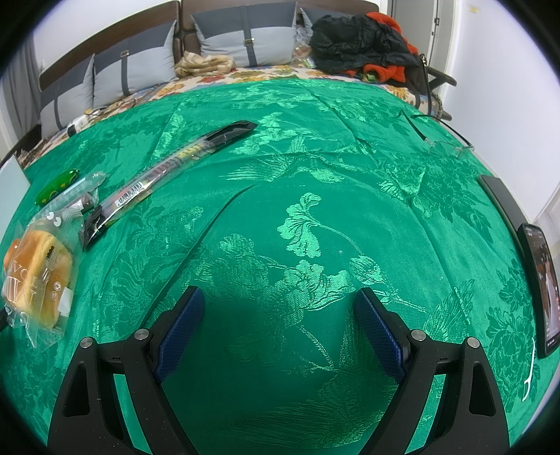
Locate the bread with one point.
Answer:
(36, 276)

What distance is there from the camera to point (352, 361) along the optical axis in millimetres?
94

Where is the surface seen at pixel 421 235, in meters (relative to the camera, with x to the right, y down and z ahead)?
(0.113, 0.003, 0.142)

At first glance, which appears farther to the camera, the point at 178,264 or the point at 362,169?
the point at 362,169

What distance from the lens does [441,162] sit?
21.1cm

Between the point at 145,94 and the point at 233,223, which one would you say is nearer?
the point at 233,223

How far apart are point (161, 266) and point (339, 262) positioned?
116 millimetres

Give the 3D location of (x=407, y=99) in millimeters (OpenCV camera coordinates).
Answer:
(596, -603, 718)

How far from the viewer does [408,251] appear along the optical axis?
0.439ft

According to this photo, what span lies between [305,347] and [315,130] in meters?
0.23

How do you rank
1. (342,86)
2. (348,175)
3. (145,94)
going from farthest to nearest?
1. (145,94)
2. (342,86)
3. (348,175)

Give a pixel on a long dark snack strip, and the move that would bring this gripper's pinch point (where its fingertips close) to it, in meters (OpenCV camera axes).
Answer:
(168, 168), offset (-0.105, -0.097, 0.053)

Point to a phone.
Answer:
(540, 286)

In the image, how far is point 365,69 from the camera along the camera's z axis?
713mm

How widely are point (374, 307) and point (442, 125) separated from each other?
0.43m

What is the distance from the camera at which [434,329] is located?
3.85 inches

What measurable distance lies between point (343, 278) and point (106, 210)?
196 mm

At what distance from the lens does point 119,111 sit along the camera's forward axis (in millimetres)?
628

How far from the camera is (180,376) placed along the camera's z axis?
0.09 metres

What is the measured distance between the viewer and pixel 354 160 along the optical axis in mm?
198
